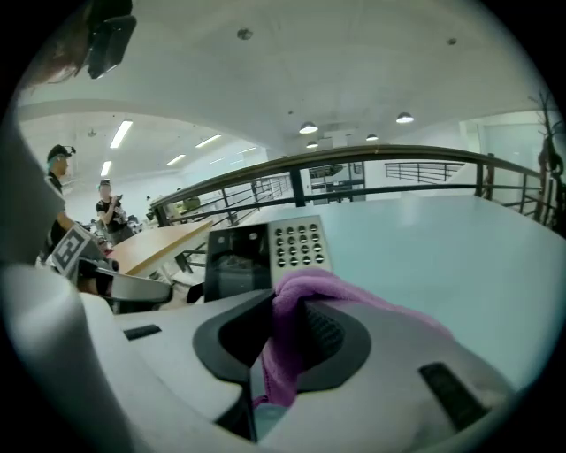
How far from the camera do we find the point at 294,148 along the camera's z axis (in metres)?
5.733

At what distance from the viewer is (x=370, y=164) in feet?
16.986

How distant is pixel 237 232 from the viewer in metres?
0.168

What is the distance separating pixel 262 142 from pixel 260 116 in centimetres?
75.9

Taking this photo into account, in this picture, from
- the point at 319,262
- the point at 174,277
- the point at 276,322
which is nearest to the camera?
the point at 276,322

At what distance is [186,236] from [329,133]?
6268 mm

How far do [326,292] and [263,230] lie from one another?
0.331ft

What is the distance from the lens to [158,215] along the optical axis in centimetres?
112.9

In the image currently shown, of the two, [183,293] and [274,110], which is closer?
[183,293]

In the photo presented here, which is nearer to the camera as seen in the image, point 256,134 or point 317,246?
point 317,246

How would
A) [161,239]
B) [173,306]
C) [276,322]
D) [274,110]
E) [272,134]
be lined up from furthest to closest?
[272,134] → [274,110] → [173,306] → [161,239] → [276,322]

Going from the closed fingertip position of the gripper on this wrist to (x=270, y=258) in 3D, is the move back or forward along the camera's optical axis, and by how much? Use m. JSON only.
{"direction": "forward", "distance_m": 0.040}

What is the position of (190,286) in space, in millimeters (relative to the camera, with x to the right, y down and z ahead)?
(-1038, 687, 1245)

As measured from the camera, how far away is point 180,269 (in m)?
1.415

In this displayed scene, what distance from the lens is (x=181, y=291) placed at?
48.45 inches

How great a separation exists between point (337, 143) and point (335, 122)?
1.031m

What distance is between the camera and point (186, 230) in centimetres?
70.3

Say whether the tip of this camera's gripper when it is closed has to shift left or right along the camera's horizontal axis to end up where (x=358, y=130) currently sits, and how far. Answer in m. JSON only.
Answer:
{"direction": "right", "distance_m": 3.109}

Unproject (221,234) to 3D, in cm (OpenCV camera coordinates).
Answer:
(-8.4, 1.2, 17.2)

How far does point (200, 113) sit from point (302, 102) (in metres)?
2.930

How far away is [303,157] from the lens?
64.1 centimetres

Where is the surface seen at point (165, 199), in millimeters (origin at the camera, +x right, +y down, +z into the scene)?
(-1115, -241, 1018)

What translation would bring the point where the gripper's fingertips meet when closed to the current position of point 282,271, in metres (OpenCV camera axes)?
(0.006, -0.003, 0.032)

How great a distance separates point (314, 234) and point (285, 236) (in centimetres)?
3.3

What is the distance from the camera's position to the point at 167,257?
51.2 centimetres

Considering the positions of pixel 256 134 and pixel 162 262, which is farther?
pixel 256 134

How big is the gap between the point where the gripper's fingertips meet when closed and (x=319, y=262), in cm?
5.5
